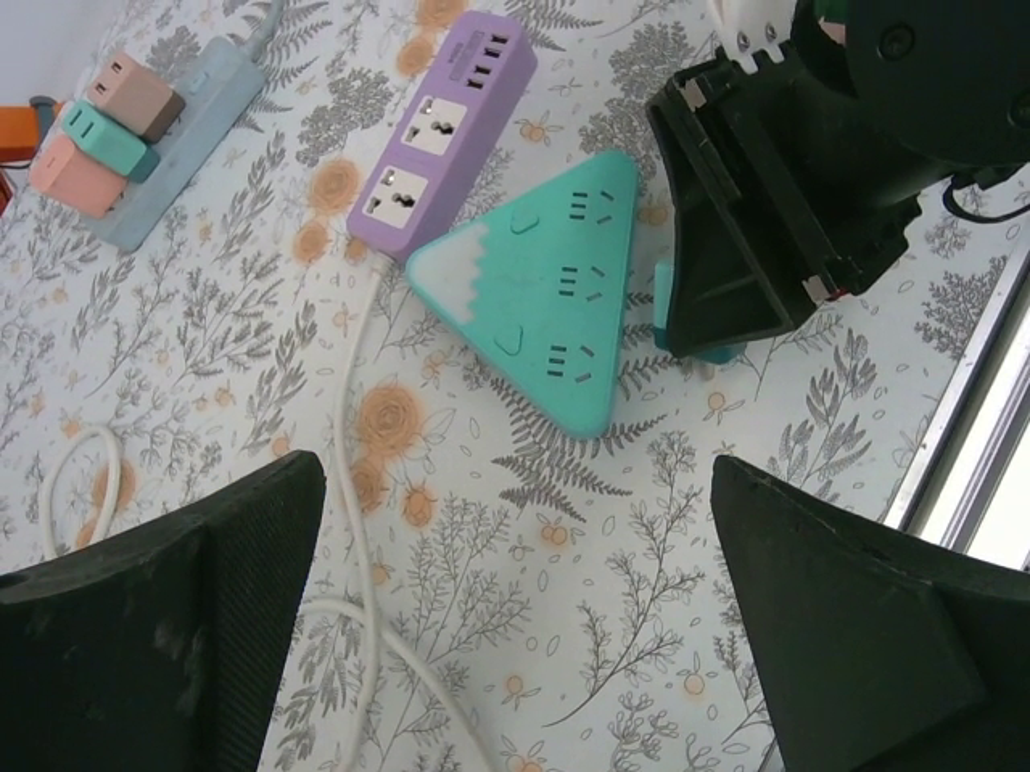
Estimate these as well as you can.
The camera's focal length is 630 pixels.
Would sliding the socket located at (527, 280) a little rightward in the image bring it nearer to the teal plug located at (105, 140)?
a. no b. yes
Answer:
a. no
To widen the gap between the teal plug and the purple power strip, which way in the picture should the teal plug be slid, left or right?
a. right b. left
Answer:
b. left
